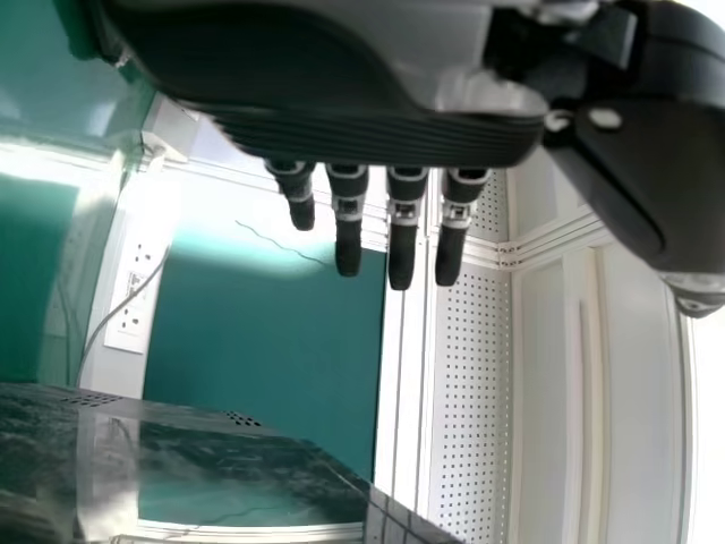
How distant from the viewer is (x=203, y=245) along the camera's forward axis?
501mm

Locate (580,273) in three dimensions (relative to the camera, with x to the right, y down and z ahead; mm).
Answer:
(281, 19, 580)

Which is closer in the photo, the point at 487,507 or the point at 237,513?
the point at 237,513

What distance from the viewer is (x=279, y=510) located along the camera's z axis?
13.1cm

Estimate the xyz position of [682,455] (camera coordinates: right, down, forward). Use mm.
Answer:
(341, 215, 404)

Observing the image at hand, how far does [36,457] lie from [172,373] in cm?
34.6

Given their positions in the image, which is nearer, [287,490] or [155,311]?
[287,490]

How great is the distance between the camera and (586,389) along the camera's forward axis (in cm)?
51.7

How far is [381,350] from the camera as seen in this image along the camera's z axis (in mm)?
581

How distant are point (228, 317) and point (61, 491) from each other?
39.7cm

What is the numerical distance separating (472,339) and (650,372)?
0.251 meters

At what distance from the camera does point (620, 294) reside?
53.6 cm

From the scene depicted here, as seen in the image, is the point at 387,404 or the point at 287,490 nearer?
the point at 287,490

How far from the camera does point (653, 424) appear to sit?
44.8cm

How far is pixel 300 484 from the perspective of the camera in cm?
15.6

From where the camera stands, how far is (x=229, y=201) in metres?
0.531

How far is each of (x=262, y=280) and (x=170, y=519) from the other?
0.429m

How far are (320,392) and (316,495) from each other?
1.261 feet

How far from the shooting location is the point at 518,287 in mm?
684

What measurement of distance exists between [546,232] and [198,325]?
501mm

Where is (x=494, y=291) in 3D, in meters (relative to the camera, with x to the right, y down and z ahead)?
(0.185, 0.049, 0.680)
